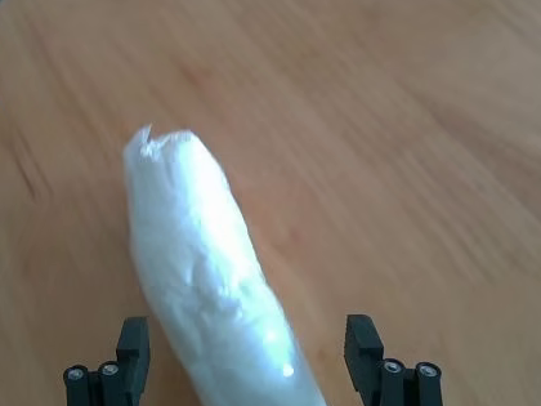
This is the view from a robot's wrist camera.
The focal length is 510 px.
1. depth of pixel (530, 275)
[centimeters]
Around 22.7 centimeters.
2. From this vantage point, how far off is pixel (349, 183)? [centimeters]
Around 24.7 centimeters.
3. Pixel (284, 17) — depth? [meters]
Around 0.297 meters.
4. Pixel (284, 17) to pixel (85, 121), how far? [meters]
Around 0.130 meters.
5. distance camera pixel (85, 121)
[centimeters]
Around 26.1 centimeters.
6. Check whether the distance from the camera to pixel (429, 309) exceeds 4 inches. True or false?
True.
